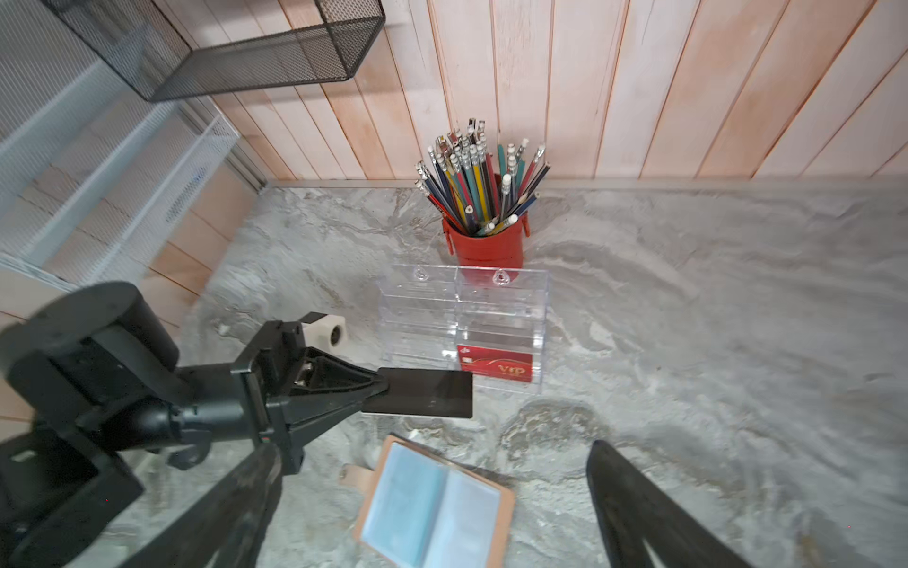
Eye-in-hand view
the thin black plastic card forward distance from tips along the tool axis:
12.9 centimeters
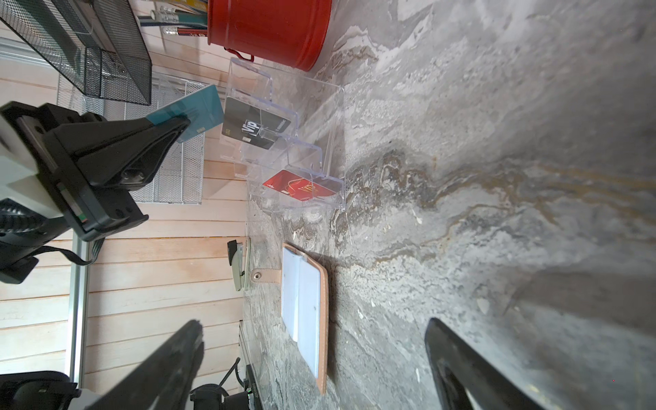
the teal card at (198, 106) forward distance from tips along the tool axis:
14.1 centimeters
